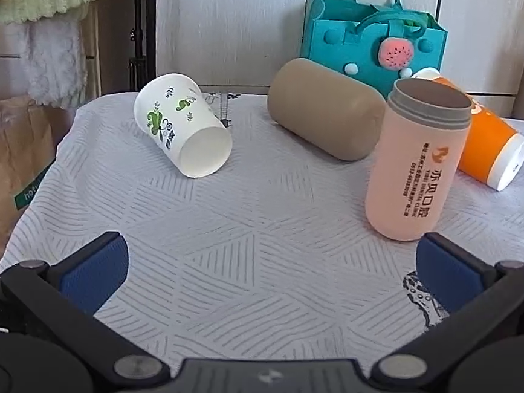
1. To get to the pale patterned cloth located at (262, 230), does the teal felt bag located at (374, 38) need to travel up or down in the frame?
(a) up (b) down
b
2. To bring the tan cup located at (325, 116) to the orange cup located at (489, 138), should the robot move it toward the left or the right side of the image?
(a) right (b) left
a
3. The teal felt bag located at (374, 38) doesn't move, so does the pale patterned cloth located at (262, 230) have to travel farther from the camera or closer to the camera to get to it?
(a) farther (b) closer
a
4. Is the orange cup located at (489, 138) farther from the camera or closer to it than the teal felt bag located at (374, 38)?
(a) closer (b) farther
a
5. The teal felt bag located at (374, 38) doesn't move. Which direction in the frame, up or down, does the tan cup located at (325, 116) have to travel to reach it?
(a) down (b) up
b
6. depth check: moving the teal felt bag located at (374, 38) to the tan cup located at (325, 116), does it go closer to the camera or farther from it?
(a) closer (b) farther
a
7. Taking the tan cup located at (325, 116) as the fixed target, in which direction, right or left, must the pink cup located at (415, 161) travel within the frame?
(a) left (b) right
a
